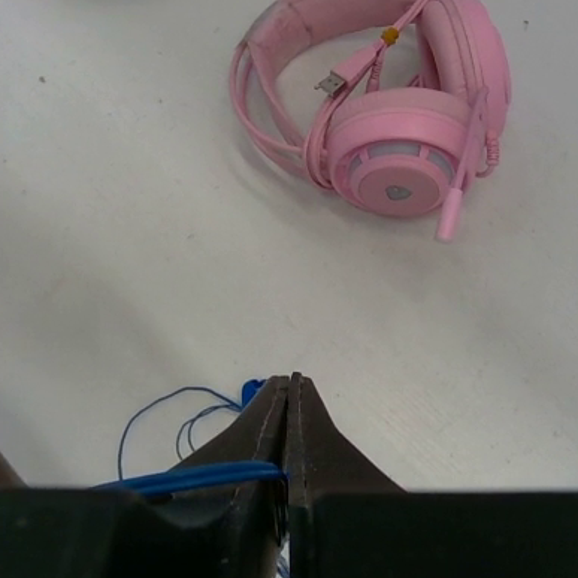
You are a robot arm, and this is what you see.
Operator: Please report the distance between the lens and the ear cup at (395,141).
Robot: 356 mm
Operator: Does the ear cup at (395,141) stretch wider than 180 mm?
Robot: no
